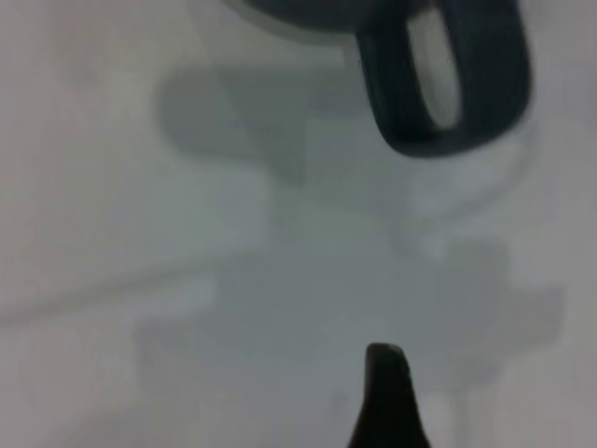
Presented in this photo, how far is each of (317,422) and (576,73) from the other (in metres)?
0.158

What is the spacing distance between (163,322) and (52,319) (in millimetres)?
35

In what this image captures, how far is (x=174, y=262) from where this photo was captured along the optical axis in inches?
7.44

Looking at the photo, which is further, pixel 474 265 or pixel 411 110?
pixel 474 265

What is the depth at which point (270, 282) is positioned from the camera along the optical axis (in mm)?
198

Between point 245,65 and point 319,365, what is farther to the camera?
point 319,365

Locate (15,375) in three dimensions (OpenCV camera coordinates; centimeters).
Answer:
(-9.1, 4.8, 18.7)

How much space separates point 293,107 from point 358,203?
40 millimetres

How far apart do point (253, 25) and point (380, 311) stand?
10.8 cm

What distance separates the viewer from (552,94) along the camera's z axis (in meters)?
0.202

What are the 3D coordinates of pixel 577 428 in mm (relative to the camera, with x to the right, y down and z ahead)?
(121, 85, 242)

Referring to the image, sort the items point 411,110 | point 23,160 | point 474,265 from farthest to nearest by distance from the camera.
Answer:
point 474,265
point 411,110
point 23,160

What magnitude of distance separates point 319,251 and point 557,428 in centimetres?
13.3

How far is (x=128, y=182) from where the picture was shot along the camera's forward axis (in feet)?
0.589

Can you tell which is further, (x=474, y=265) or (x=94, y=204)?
(x=474, y=265)

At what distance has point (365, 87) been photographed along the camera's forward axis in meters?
0.188

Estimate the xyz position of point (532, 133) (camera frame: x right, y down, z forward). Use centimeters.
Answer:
(8.5, -3.4, 20.4)

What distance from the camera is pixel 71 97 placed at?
17.0cm

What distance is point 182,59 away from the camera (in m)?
0.174

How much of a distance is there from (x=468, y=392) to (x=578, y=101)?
0.117 m

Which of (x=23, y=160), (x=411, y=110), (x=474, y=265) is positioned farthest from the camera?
(x=474, y=265)

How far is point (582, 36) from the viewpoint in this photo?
0.654ft

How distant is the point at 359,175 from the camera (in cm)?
19.5
